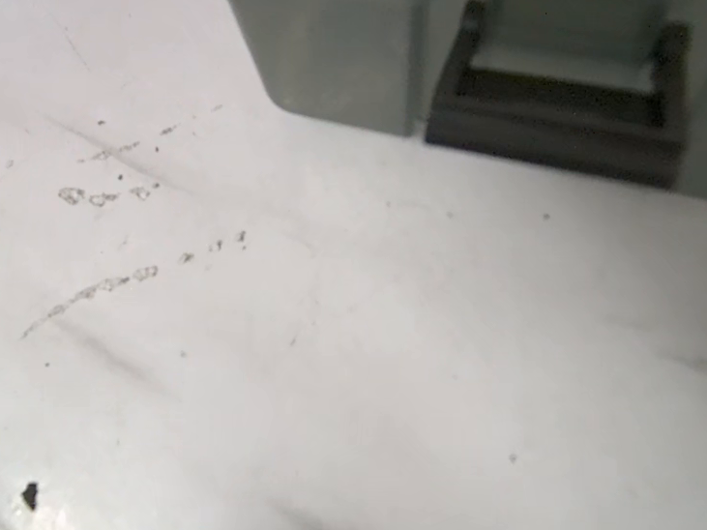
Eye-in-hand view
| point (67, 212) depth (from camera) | 13.0 centimeters |
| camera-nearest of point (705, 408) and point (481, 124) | Point (481, 124) |
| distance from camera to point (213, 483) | 11.0 centimeters |
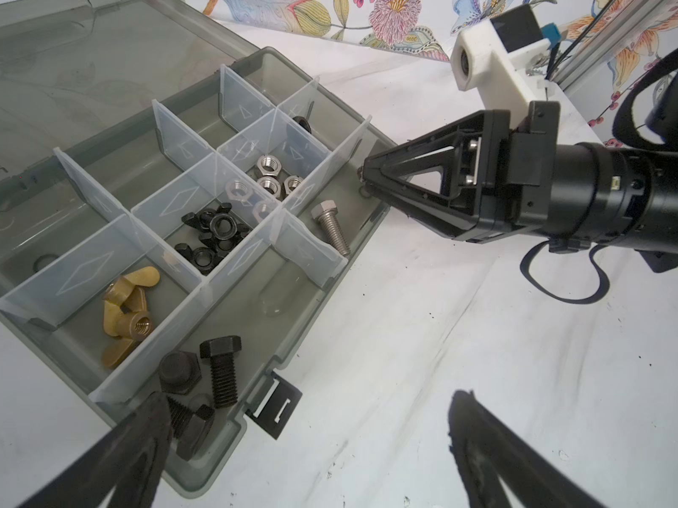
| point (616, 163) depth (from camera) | 18.1 centimeters |
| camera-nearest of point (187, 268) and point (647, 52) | Point (187, 268) |
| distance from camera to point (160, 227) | 20.0 centimeters |
